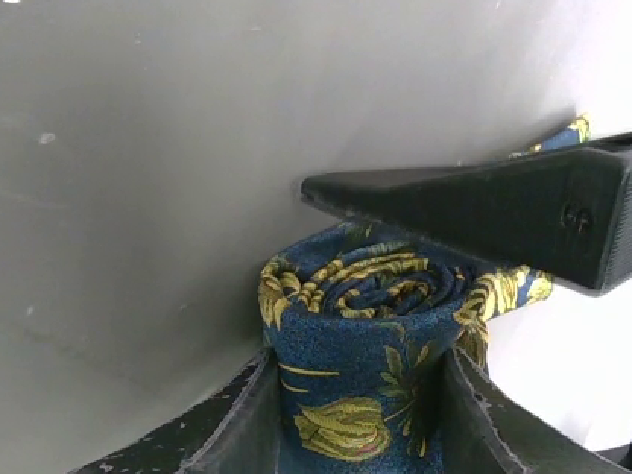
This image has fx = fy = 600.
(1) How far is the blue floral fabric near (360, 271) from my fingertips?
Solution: 0.02 m
